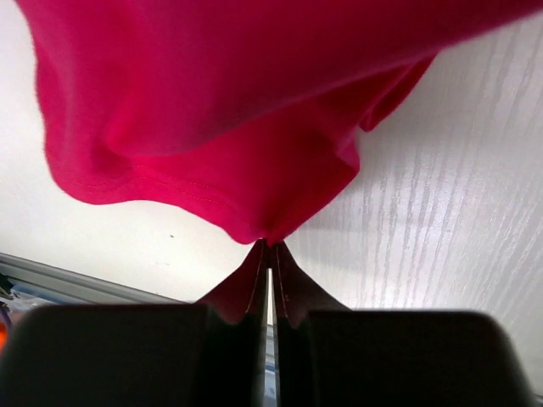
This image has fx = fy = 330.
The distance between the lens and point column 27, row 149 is 18.3 cm.
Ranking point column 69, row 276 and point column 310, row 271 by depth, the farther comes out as point column 69, row 276.
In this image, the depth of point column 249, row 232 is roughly 15.5 cm.
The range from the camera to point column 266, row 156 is 12.4 cm.
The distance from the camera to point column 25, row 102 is 15.8 cm.
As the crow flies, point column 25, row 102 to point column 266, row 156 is 12.6 cm.
